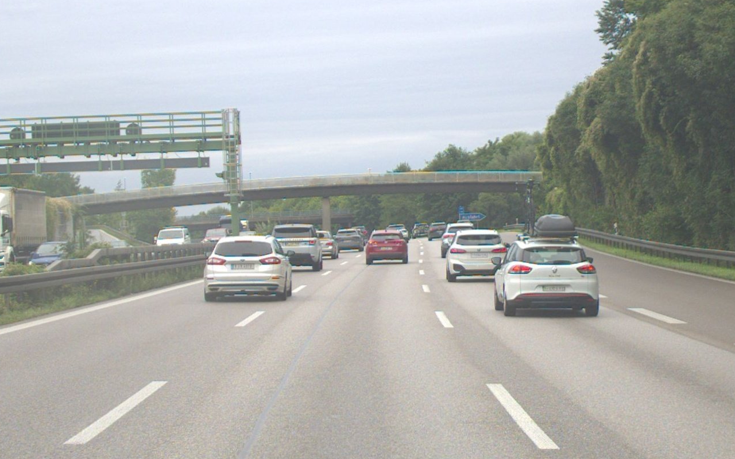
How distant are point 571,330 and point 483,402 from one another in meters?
12.4

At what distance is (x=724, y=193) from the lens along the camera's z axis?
71832mm

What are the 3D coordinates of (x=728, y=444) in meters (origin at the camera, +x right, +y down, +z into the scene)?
(2.67, 1.58, 14.54)

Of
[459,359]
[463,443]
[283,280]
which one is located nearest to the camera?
[463,443]

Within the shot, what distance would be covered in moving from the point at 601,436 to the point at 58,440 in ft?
13.4

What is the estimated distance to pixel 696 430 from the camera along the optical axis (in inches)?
609

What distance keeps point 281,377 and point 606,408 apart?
4521mm

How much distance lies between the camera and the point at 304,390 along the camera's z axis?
62.4 ft

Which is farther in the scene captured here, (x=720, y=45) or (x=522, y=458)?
(x=720, y=45)

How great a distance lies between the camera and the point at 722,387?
19.4 m

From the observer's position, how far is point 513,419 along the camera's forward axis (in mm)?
16187

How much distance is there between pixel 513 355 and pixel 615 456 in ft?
35.7

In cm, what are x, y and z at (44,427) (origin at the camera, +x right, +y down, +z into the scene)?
(-253, 154, 1539)

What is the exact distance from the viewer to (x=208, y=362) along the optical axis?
74.6 ft

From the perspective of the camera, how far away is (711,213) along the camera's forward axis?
255 feet

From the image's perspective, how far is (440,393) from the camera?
18.6m

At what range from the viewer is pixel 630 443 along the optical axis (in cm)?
1453

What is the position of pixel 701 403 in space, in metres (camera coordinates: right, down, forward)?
(3.05, 1.58, 17.95)

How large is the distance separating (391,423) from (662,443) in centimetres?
243

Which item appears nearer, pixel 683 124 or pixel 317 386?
pixel 317 386

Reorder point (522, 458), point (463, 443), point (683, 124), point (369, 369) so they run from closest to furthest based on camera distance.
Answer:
point (522, 458)
point (463, 443)
point (369, 369)
point (683, 124)

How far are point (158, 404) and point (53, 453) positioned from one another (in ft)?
13.0

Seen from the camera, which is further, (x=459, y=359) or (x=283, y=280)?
(x=283, y=280)
